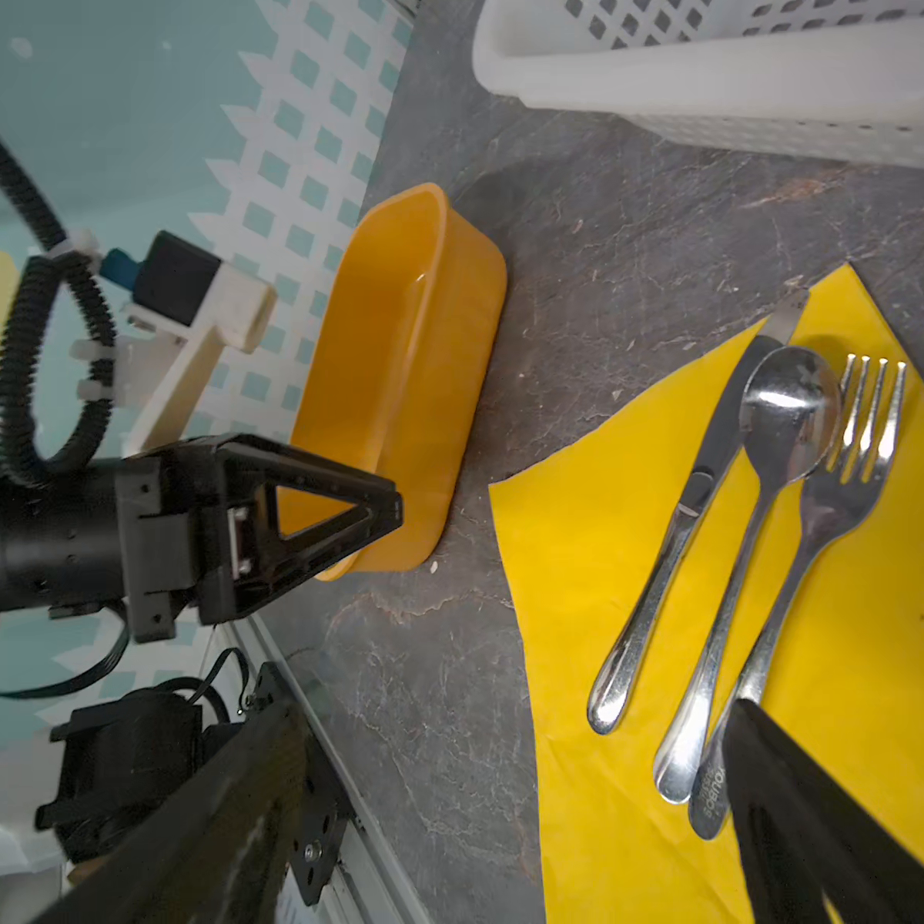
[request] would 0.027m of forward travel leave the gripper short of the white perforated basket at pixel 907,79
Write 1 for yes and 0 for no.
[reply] 1
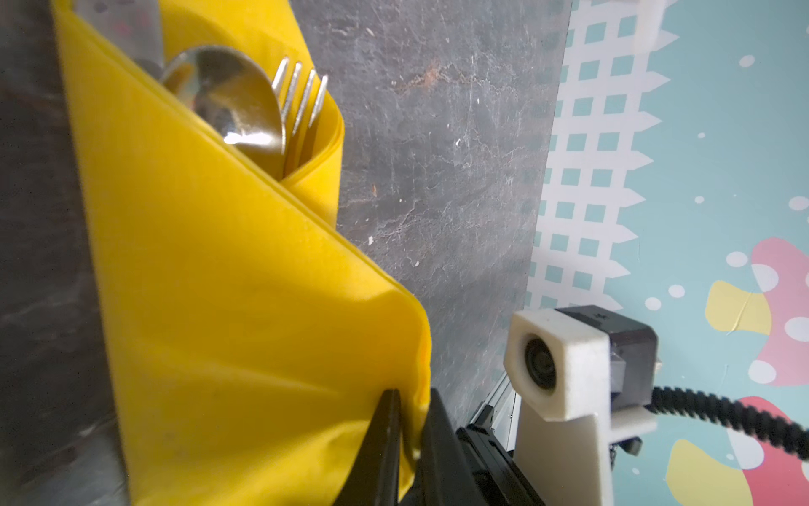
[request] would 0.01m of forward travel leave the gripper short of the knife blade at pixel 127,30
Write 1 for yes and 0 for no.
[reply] 1
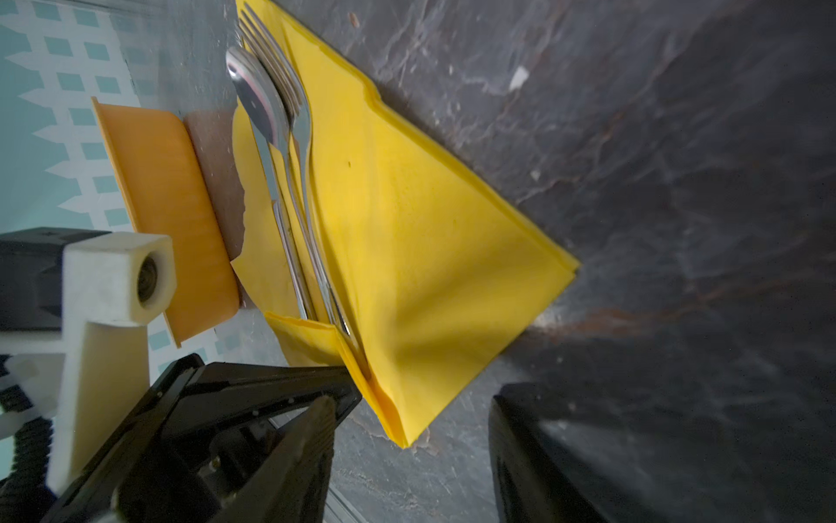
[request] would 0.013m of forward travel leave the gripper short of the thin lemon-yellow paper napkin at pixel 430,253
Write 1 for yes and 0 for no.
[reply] 1
